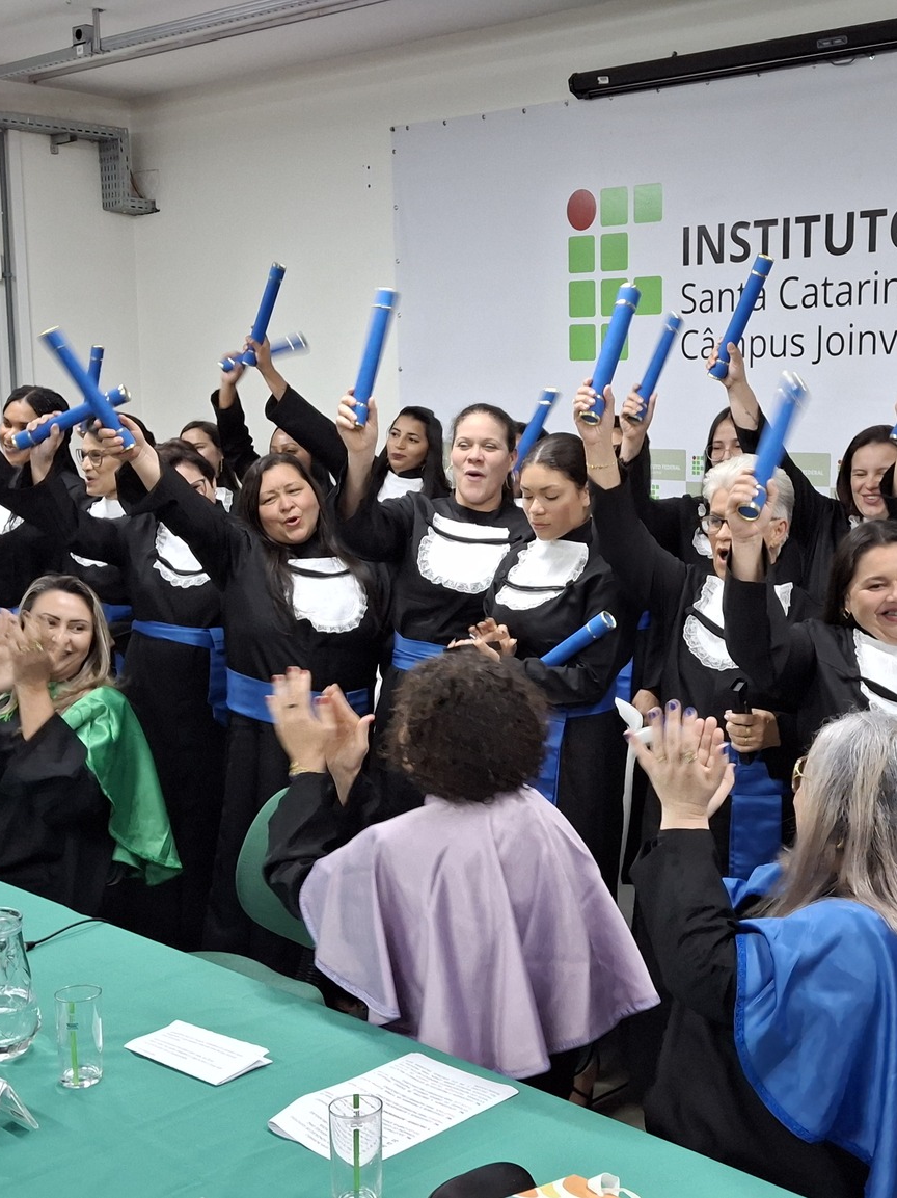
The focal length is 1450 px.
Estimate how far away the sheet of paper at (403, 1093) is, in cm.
163.3
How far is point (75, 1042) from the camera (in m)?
1.69
